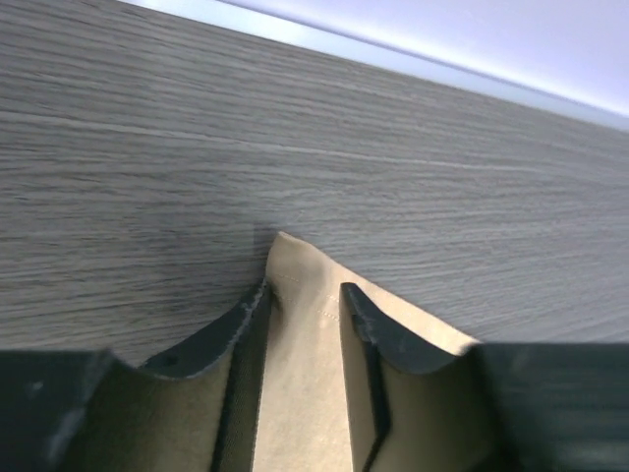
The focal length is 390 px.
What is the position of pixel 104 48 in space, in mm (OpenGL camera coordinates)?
(-70, 63, -127)

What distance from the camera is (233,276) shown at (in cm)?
14.9

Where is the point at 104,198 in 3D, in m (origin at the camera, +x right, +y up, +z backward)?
(-0.070, 0.013, -0.127)

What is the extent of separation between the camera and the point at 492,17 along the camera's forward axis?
18.6 cm

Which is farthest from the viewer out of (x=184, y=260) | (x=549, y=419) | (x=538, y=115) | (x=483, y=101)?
(x=538, y=115)

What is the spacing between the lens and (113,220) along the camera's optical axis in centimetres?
12.9

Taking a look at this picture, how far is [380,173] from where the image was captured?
0.18 m

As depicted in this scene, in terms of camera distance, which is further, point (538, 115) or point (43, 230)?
point (538, 115)

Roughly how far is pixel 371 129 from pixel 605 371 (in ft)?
0.52

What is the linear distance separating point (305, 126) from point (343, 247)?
54mm

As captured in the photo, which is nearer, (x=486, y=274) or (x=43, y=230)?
(x=43, y=230)

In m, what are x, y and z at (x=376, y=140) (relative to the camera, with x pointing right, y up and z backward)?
(0.029, 0.046, -0.180)

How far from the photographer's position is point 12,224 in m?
0.12

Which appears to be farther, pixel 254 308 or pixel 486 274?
pixel 486 274

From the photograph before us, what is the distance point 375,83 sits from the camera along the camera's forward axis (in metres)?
0.18

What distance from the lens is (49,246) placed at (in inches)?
4.73

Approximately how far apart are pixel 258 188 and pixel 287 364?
7.2 centimetres

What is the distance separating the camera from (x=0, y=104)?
0.375 ft

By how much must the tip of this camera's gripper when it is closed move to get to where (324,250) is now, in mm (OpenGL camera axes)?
(7, 13, -18)

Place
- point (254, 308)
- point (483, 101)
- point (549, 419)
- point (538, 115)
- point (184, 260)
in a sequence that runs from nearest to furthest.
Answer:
point (549, 419)
point (254, 308)
point (184, 260)
point (483, 101)
point (538, 115)

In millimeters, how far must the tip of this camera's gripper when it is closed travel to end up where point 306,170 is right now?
48

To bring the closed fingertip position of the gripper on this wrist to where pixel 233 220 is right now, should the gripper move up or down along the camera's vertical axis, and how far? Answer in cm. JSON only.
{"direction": "up", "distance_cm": 2.5}

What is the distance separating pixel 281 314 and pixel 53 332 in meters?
0.08

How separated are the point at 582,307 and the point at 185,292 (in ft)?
0.88

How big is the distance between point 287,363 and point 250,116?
100mm

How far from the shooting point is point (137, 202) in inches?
5.20

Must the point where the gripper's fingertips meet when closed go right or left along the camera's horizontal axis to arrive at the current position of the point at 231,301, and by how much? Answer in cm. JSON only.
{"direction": "left", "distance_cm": 2.9}
